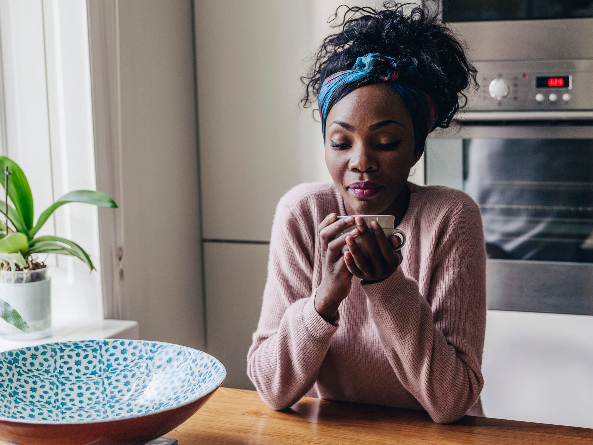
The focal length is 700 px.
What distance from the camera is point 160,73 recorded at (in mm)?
1762

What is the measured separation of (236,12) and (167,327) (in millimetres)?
860

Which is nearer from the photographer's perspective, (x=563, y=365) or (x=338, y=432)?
(x=338, y=432)

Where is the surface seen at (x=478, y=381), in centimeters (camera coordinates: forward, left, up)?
(103, -26, -23)

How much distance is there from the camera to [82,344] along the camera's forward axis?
0.91 meters

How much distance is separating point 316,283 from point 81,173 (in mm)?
678

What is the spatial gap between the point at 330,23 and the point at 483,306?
97cm

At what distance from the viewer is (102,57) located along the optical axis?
5.00 ft

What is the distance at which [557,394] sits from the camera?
1.75 metres

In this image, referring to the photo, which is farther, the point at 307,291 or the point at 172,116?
the point at 172,116

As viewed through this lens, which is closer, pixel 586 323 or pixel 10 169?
pixel 10 169

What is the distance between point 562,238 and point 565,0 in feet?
1.87

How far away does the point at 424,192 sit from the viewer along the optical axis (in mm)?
1185

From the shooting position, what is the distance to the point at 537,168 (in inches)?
68.5

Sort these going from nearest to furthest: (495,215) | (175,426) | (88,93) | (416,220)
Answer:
(175,426) < (416,220) < (88,93) < (495,215)

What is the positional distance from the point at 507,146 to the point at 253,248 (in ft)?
2.37

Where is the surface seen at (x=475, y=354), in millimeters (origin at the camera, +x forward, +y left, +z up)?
(1060, -266, -196)

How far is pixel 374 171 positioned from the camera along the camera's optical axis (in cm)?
98

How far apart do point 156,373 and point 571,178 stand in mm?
1222

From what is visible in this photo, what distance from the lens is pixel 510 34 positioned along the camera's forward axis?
1710mm

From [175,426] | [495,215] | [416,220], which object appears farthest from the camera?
[495,215]

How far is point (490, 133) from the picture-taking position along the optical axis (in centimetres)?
175

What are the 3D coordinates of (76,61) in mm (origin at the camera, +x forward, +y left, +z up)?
(1504, 478, 348)
